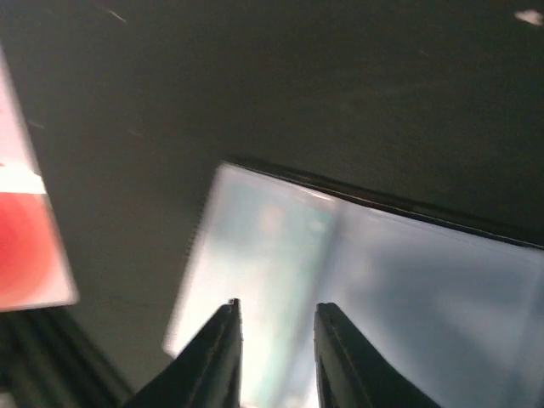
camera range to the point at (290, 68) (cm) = 15.8
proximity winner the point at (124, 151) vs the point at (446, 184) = point at (446, 184)
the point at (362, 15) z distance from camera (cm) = 14.1
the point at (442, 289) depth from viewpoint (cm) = 10.7
